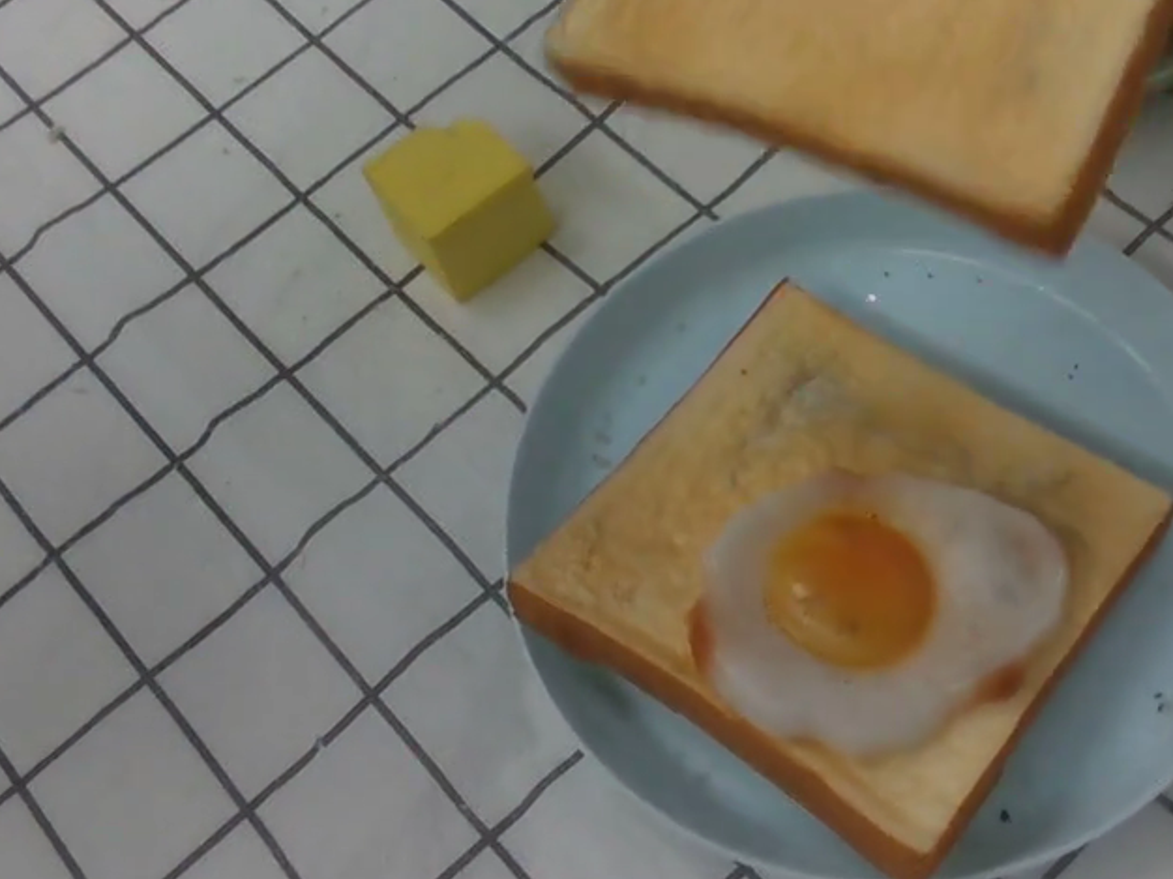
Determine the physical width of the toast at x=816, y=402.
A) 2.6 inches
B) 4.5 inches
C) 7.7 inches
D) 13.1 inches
B)
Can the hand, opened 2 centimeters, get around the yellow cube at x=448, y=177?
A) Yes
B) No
B)
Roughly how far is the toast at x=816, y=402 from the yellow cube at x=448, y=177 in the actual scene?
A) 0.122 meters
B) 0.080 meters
A)
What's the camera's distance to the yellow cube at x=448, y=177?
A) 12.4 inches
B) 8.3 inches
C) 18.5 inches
C)
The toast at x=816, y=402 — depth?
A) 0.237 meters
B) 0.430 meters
B)
